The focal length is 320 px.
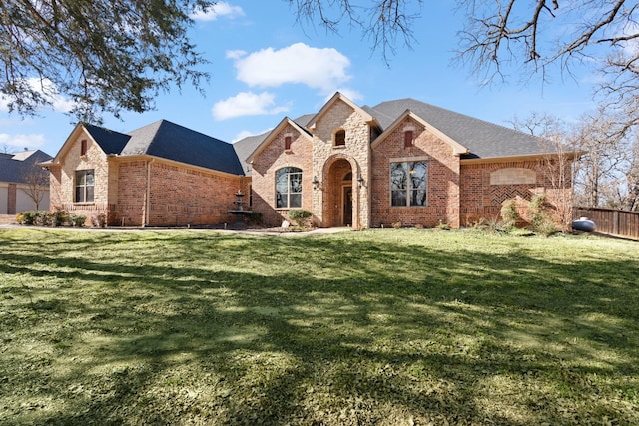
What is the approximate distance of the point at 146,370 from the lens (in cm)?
261

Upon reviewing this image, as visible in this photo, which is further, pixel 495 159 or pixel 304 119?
pixel 304 119

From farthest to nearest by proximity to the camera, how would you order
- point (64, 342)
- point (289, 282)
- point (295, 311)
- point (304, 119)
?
1. point (304, 119)
2. point (289, 282)
3. point (295, 311)
4. point (64, 342)

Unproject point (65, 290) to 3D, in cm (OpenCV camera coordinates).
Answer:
(-396, 121, 493)

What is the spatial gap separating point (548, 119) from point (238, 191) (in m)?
26.7

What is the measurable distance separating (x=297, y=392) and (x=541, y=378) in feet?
6.29

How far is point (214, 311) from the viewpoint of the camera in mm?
4102

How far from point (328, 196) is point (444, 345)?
46.2ft

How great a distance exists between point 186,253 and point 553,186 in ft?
47.2

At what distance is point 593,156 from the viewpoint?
23.0 metres

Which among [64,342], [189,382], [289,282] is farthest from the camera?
[289,282]

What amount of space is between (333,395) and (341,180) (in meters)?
16.2

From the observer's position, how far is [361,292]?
502 cm

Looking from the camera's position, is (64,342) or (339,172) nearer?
(64,342)

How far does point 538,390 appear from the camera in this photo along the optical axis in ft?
7.63

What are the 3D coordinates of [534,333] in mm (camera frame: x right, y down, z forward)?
(2330, 1308, 3422)

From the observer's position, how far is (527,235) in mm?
11836

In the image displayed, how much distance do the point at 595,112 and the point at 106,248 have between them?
66.5 ft

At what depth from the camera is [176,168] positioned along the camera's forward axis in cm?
1750

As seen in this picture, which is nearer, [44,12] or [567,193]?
[44,12]

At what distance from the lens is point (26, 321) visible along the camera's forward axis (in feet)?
12.2

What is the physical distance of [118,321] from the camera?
3.75 metres

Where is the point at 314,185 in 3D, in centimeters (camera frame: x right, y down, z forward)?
(-29, -149, 1688)
